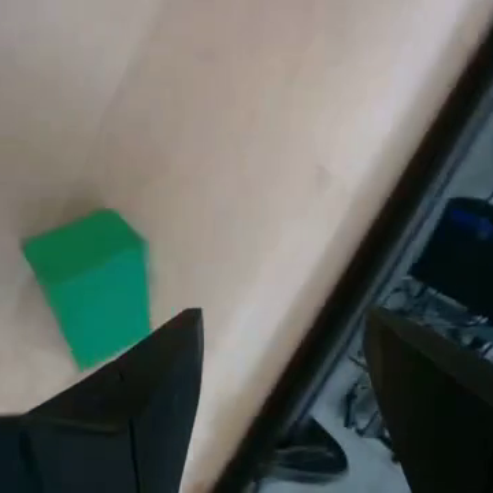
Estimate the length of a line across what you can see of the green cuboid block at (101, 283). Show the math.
True size ≈ 2.9 cm
Endpoints: (51, 307), (147, 262)
Apparent size = √((147 − 51)² + (307 − 262)²) = 106 px
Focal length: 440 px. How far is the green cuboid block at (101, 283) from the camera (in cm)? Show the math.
Depth = focal length × true size ÷ apparent size = 440 × 2.9 ÷ 106 = 12.0 cm
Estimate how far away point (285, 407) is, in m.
0.24
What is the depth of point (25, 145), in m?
0.12
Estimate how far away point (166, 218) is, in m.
0.15
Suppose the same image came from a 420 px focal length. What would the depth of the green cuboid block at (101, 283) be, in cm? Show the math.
Depth = focal length × true size ÷ apparent size = 420 × 2.9 ÷ 106 = 11.5 cm
